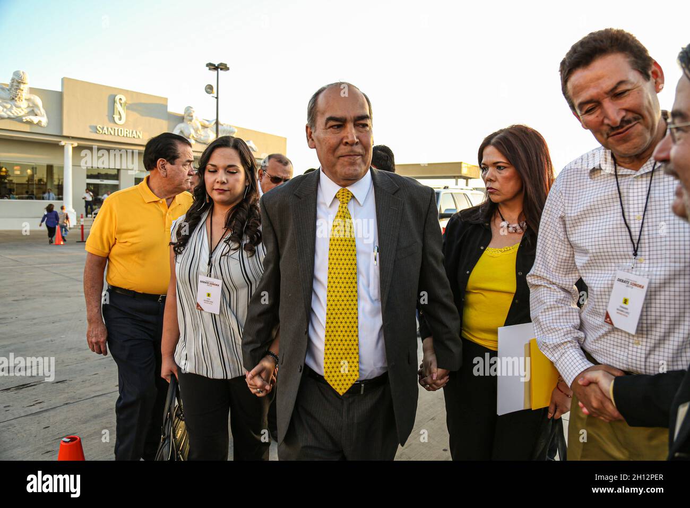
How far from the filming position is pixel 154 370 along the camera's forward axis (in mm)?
2918

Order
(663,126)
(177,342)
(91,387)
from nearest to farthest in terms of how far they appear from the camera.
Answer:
(663,126) → (177,342) → (91,387)

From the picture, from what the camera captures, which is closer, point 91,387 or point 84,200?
point 91,387

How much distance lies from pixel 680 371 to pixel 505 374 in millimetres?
786

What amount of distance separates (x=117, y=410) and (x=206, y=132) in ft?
92.8

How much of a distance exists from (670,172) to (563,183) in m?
0.68

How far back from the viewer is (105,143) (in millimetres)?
24578

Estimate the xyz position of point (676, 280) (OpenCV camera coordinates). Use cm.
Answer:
(110, 9, 143)

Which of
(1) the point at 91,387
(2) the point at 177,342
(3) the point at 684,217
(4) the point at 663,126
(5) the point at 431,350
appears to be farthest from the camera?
(1) the point at 91,387

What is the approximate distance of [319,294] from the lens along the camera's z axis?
1942mm

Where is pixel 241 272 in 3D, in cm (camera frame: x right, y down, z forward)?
(-56, 10, 233)

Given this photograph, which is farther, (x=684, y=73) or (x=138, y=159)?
(x=138, y=159)

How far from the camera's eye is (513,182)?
243cm

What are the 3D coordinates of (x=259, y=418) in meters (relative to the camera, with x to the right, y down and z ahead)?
(-0.49, 0.94, 2.46)

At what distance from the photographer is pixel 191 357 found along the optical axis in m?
2.34

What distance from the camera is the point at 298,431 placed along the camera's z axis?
192cm

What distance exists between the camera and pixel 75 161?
2488 centimetres

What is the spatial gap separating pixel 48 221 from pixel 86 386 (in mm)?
15186

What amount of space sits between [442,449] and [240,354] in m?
1.79

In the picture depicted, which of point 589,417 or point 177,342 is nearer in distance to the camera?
point 589,417

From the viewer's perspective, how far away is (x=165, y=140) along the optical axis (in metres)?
3.27

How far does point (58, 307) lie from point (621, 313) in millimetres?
8096

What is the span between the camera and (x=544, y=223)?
187 cm
